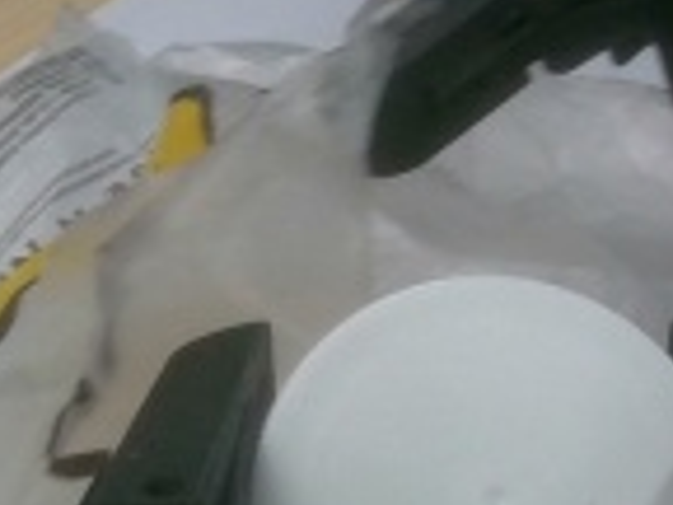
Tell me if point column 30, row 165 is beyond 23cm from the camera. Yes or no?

Yes.

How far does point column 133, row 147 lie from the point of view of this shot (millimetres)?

Looks like 444mm.

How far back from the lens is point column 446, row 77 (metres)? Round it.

I'd say 0.22m.

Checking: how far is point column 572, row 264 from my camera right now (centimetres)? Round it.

42cm.

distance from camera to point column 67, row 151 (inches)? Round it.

Looks like 17in.

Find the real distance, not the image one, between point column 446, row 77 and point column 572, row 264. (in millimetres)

211mm

